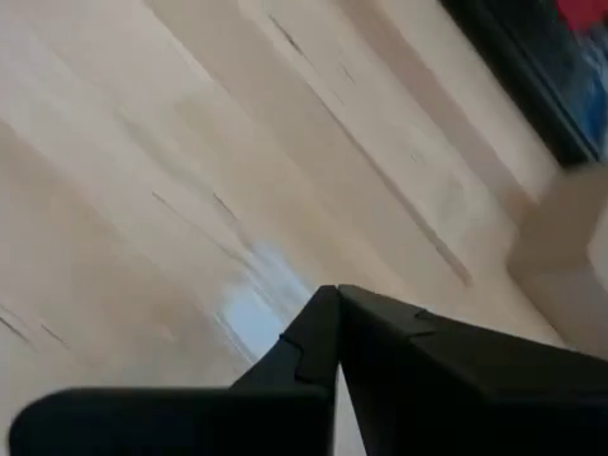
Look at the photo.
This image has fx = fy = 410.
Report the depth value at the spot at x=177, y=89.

200 millimetres

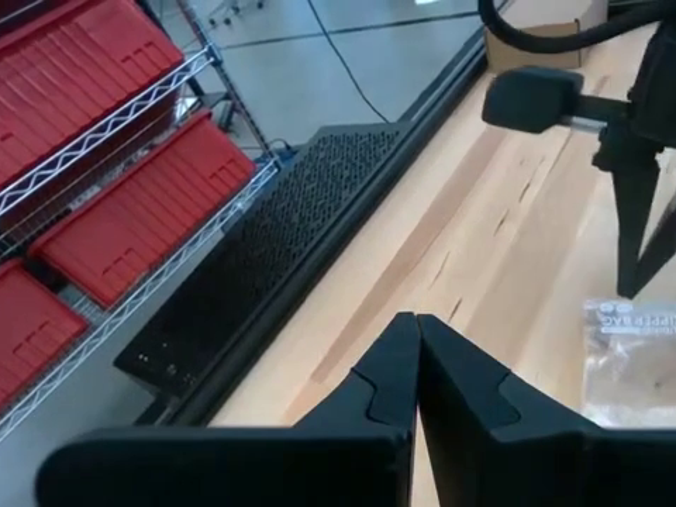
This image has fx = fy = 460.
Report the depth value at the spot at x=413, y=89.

2225 millimetres

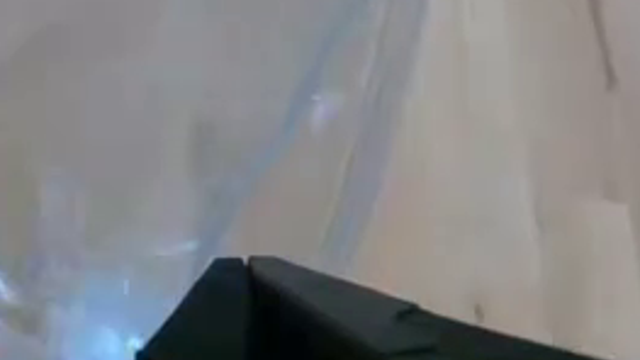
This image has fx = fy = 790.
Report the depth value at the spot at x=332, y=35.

289 millimetres

